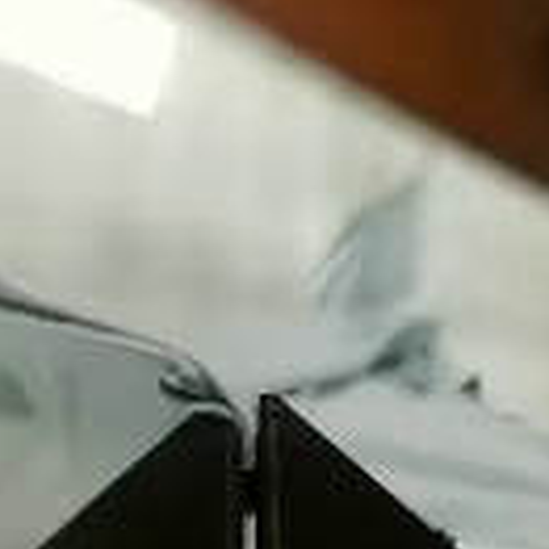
> Range to the spot at pixel [416, 278] in mm? Number only.
820
> In this picture, how far from the camera is the spot at pixel [215, 349] in mm? Number only.
602
> How distant is the spot at pixel [538, 341] from the spot at pixel [442, 358] in mm? Number only.
208
> Please tell me whether the spot at pixel [538, 341] or the spot at pixel [442, 358] is farther from the camera.
spot at pixel [538, 341]
> So which is further, the spot at pixel [534, 253] or the spot at pixel [375, 341]?
spot at pixel [534, 253]
> I'd like the distance from the camera to the spot at pixel [387, 396]. Answer in mm. Number only.
737
